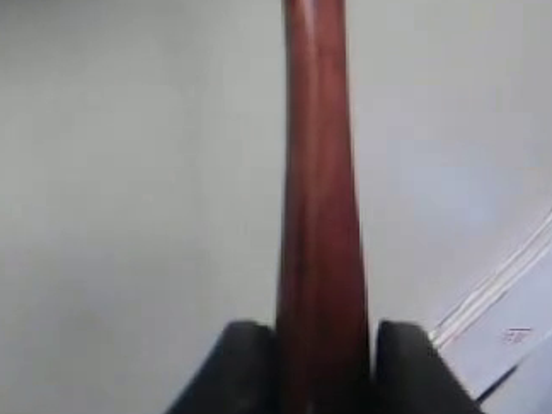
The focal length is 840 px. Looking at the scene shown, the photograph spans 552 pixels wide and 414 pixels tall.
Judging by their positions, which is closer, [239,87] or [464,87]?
[239,87]

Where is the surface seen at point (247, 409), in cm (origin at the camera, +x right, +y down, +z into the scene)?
(-0.3, 2.2, 9.2)

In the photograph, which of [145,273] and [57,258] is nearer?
[57,258]

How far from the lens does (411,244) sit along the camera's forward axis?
453 mm

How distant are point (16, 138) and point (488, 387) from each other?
479mm

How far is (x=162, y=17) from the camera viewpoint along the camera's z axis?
25.8 centimetres

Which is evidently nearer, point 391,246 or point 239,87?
point 239,87

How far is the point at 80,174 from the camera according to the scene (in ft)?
0.908

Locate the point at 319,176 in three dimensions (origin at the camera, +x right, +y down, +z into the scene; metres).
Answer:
(0.005, -0.004, 0.103)

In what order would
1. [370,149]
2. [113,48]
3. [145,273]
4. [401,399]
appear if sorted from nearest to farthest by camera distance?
[401,399]
[113,48]
[145,273]
[370,149]

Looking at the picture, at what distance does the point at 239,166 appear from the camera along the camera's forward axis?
0.324 m

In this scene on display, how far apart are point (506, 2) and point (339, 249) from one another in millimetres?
301

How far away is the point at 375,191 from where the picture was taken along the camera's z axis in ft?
1.301

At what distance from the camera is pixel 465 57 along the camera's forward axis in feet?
1.242

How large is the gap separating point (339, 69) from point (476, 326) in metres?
0.478

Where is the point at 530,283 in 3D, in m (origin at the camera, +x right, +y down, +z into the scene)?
(0.174, 0.053, 0.570)

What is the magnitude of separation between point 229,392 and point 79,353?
249mm

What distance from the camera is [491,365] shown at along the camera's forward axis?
614 mm

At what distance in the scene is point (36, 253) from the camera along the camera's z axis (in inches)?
11.26

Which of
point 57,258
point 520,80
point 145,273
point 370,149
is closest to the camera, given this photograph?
point 57,258

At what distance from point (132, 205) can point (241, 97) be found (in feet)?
0.177

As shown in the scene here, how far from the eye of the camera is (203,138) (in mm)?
302
